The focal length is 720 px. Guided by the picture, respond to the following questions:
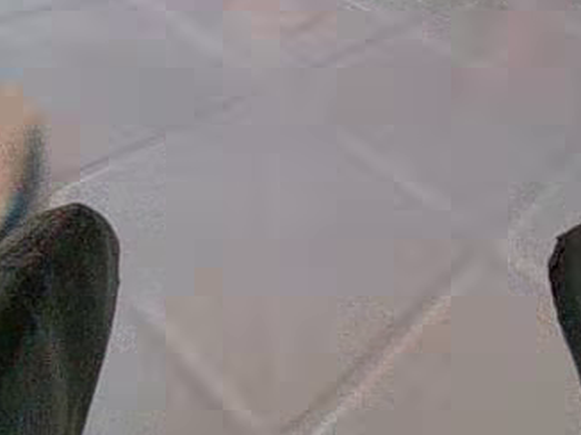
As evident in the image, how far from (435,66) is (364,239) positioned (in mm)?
137

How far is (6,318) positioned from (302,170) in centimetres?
17.5

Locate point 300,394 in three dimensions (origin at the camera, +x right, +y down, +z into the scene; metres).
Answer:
(0.002, 0.041, 0.167)

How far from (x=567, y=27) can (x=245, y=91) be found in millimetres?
216

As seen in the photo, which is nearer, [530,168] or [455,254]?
[455,254]

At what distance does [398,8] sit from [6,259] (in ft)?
1.08

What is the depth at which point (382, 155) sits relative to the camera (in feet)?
0.83

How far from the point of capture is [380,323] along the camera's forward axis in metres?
0.19

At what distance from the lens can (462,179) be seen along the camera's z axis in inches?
9.92

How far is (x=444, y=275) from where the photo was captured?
0.21 metres

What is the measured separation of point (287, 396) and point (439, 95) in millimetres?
175

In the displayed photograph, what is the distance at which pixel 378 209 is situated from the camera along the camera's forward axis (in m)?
0.23

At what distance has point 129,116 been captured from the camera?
245 millimetres

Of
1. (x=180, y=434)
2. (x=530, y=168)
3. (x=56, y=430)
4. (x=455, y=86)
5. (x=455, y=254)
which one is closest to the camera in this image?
(x=56, y=430)

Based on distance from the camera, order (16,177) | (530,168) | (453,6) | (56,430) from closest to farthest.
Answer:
(56,430) → (16,177) → (530,168) → (453,6)

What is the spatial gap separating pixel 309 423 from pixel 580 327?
0.259 feet

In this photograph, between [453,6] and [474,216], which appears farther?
[453,6]

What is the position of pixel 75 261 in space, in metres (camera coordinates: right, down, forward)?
(-0.025, 0.005, 0.084)

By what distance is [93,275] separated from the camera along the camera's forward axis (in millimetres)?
91

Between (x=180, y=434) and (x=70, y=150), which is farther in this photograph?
(x=70, y=150)

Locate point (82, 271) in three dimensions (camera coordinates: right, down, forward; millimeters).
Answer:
(-25, 6, 86)

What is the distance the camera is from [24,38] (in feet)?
0.92

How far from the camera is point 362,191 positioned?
0.23 meters
